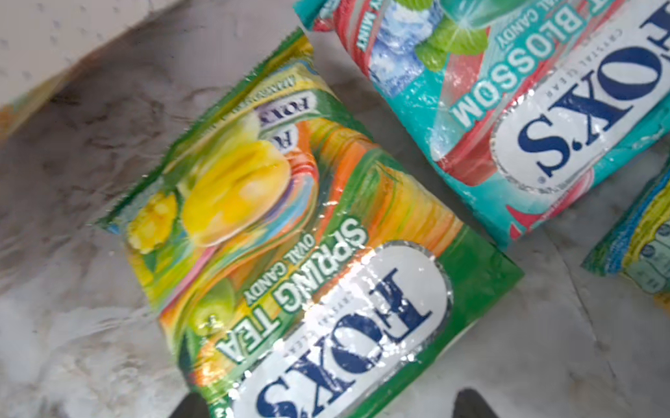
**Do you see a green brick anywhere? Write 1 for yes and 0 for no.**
0

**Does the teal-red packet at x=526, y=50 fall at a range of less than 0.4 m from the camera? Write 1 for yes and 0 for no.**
1

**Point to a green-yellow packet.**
x=298, y=264

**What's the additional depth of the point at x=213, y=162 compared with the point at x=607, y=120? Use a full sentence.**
Relative to the point at x=607, y=120, the point at x=213, y=162 is further back by 0.033 m.

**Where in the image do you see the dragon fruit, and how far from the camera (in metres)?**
I don't see any dragon fruit in this image.

